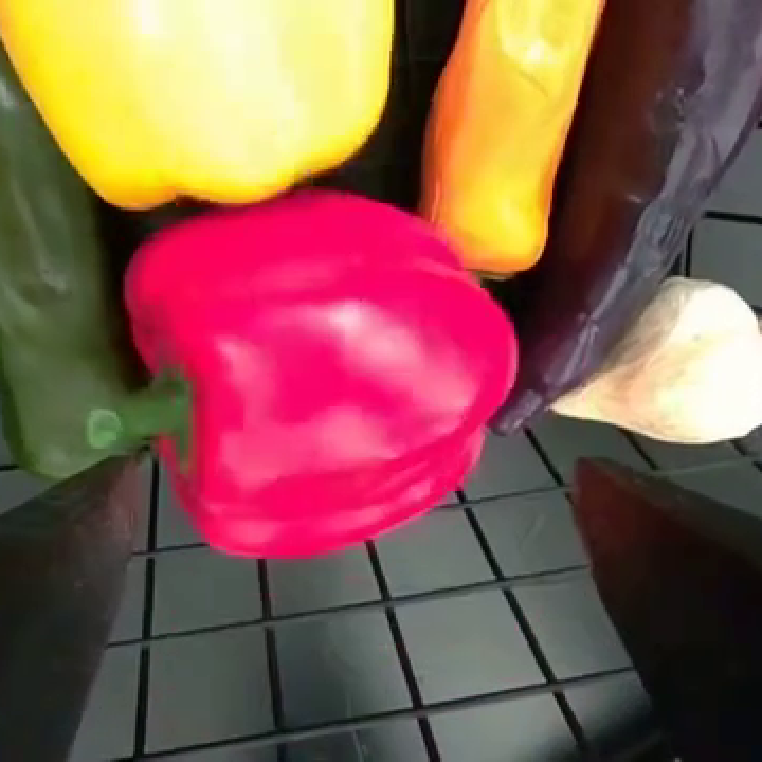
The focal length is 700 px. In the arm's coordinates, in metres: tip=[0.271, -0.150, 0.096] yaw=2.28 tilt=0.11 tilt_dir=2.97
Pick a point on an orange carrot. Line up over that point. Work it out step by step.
Orange carrot: at (513, 128)
Going straight down, the gripper lands at: (351, 439)
Gap right in the picture ≈ 0.042 m
Gap up in the picture ≈ 0.059 m
Picture right, in the arm's axes = (cos(yaw), sin(yaw)) = (cos(2.28), sin(2.28)) = (-0.651, 0.759)
Picture up, in the arm's axes = (-sin(yaw), cos(yaw)) = (-0.759, -0.651)
Move = gap right * picture right + gap up * picture up = 0.042 * (-0.651, 0.759) + 0.059 * (-0.759, -0.651) = (-0.072, -0.007) m
New position = tip + move = (0.271, -0.150) + (-0.072, -0.007) = (0.199, -0.157) m
Length of the move = sqrt((-0.072)^2 + (-0.007)^2) = 0.072 m
Lined up before moving (within 0.02 m)? 0.072 >= 0.02, so no
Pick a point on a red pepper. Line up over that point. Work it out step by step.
Red pepper: at (312, 373)
Going straight down, the gripper lands at: (351, 439)
Gap right in the picture ≈ -0.007 m
Gap up in the picture ≈ 0.013 m
Picture right, in the arm's axes = (cos(yaw), sin(yaw)) = (cos(2.28), sin(2.28)) = (-0.651, 0.759)
Picture up, in the arm's axes = (-sin(yaw), cos(yaw)) = (-0.759, -0.651)
Move = gap right * picture right + gap up * picture up = -0.007 * (-0.651, 0.759) + 0.013 * (-0.759, -0.651) = (-0.005, -0.014) m
New position = tip + move = (0.271, -0.150) + (-0.005, -0.014) = (0.266, -0.164) m
Length of the move = sqrt((-0.005)^2 + (-0.014)^2) = 0.015 m
Lined up before moving (within 0.02 m)? 0.015 < 0.02, so yes
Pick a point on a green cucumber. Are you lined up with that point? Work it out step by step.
Green cucumber: at (26, 255)
Going straight down, the gripper lands at: (351, 439)
Gap right in the picture ≈ -0.068 m
Gap up in the picture ≈ 0.031 m
Picture right, in the arm's axes = (cos(yaw), sin(yaw)) = (cos(2.28), sin(2.28)) = (-0.651, 0.759)
Picture up, in the arm's axes = (-sin(yaw), cos(yaw)) = (-0.759, -0.651)
Move = gap right * picture right + gap up * picture up = -0.068 * (-0.651, 0.759) + 0.031 * (-0.759, -0.651) = (0.021, -0.072) m
New position = tip + move = (0.271, -0.150) + (0.021, -0.072) = (0.292, -0.222) m
Length of the move = sqrt(0.021^2 + (-0.072)^2) = 0.075 m
Lined up (within 0.02 m)? 0.075 >= 0.02, so no
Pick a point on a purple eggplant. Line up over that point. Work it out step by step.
Purple eggplant: at (652, 172)
Going straight down, the gripper lands at: (351, 439)
Gap right in the picture ≈ 0.077 m
Gap up in the picture ≈ 0.050 m
Picture right, in the arm's axes = (cos(yaw), sin(yaw)) = (cos(2.28), sin(2.28)) = (-0.651, 0.759)
Picture up, in the arm's axes = (-sin(yaw), cos(yaw)) = (-0.759, -0.651)
Move = gap right * picture right + gap up * picture up = 0.077 * (-0.651, 0.759) + 0.050 * (-0.759, -0.651) = (-0.088, 0.026) m
New position = tip + move = (0.271, -0.150) + (-0.088, 0.026) = (0.183, -0.124) m
Length of the move = sqrt((-0.088)^2 + 0.026^2) = 0.092 m
Lined up before moving (within 0.02 m)? 0.092 >= 0.02, so no
